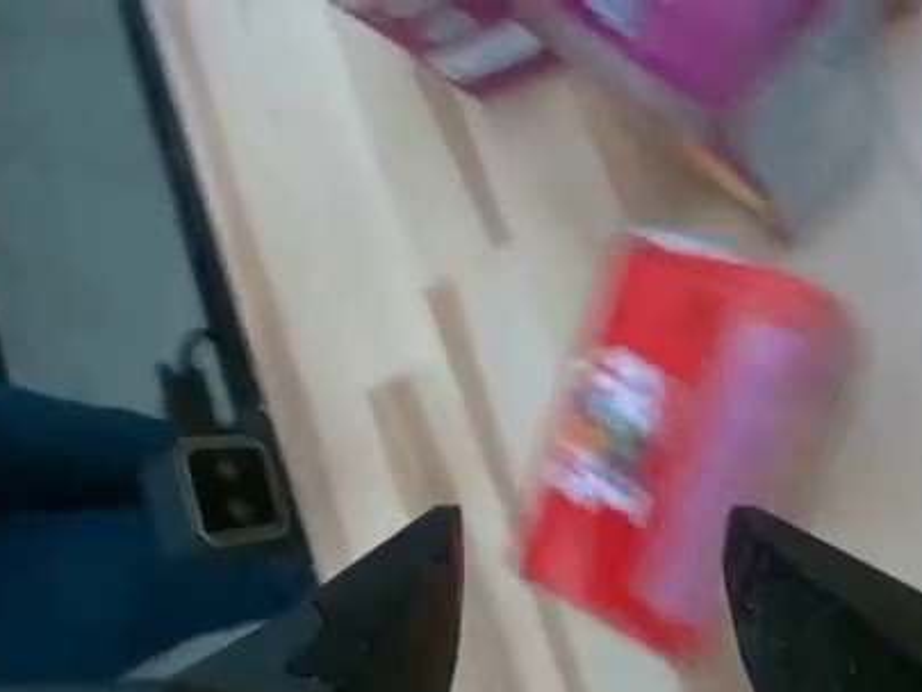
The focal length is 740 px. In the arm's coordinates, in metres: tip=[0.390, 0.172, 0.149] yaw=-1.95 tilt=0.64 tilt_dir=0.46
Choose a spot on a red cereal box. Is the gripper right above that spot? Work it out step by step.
Red cereal box: pixel (686, 445)
Going straight down, the gripper lands at: (652, 523)
Gap right in the picture ≈ 0.007 m
Gap up in the picture ≈ 0.013 m
Picture right, in the arm's axes = (cos(yaw), sin(yaw)) = (cos(-1.95), sin(-1.95)) = (-0.370, -0.929)
Picture up, in the arm's axes = (-sin(yaw), cos(yaw)) = (0.929, -0.370)
Move = gap right * picture right + gap up * picture up = 0.007 * (-0.370, -0.929) + 0.013 * (0.929, -0.370) = (0.009, -0.011) m
Goal = tip + move = (0.390, 0.172) + (0.009, -0.011) = (0.399, 0.161) m
Distance to move = sqrt(0.009^2 + (-0.011)^2) = 0.014 m
Lined up (within 0.02 m)? 0.014 < 0.02, so yes
